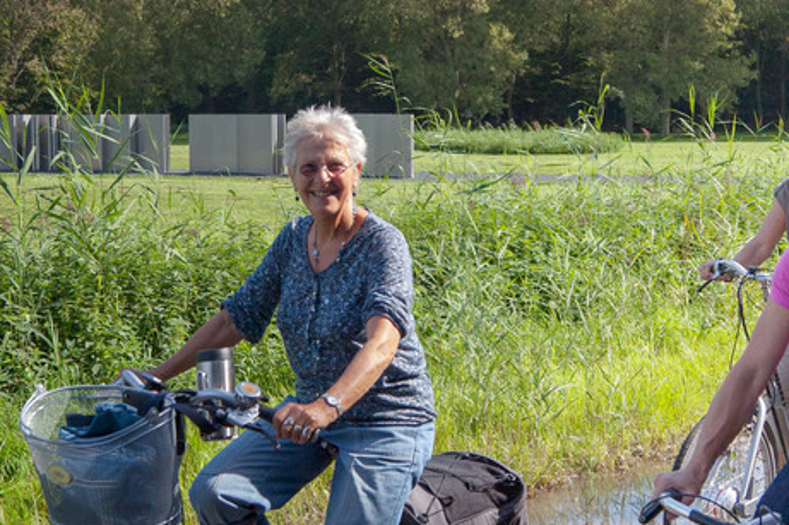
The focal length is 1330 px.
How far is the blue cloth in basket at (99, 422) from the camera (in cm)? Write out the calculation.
Edge pixels: (59, 437), (136, 409)
Real span: about 18.8 cm
Apparent span = sqrt((136 - 59)^2 + (437 - 409)^2) = 82 px
Depth = focal length * real span / apparent span = 1330 * 18.8 / 82 = 304.9 cm
